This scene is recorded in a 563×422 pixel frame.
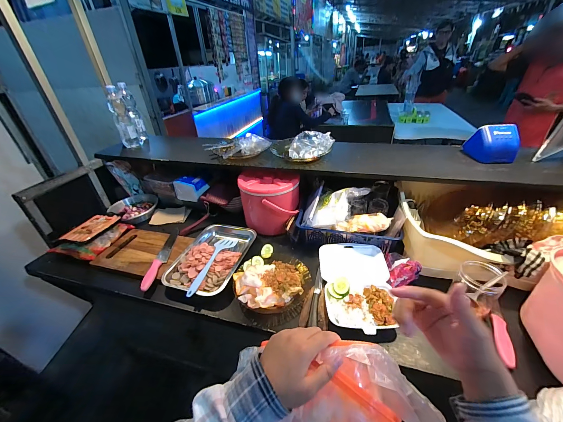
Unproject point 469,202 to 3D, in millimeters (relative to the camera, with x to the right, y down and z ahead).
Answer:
(559, -26, 727)

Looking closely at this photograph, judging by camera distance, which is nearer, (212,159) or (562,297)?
(562,297)

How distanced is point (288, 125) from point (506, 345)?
237.2 centimetres

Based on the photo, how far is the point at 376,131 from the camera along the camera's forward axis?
2.311m

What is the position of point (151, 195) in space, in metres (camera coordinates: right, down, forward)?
(-0.595, -0.070, 1.119)

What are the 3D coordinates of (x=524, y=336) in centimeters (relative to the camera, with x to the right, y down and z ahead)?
(55.7, 28.6, 55.9)

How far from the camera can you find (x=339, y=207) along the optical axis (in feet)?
2.430

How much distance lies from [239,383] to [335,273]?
459 millimetres

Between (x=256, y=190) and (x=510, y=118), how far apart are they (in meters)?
2.258

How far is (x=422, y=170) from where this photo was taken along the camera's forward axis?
0.743 m

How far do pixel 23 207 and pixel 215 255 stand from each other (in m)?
0.631

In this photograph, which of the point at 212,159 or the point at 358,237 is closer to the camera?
the point at 358,237

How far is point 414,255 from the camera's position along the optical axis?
0.714 metres

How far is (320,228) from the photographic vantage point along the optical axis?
0.798m

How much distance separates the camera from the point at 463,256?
64.5cm

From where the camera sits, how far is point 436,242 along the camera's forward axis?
0.660m

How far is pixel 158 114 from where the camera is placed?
6.890 feet

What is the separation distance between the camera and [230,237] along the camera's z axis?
0.954m

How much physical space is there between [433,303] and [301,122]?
8.365 feet

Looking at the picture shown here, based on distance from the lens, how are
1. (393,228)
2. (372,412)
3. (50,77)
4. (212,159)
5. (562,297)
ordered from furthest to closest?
(50,77)
(212,159)
(393,228)
(562,297)
(372,412)

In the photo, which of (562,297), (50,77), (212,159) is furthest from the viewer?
(50,77)

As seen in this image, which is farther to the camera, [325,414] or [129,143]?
[129,143]

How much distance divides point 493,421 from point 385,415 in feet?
0.352
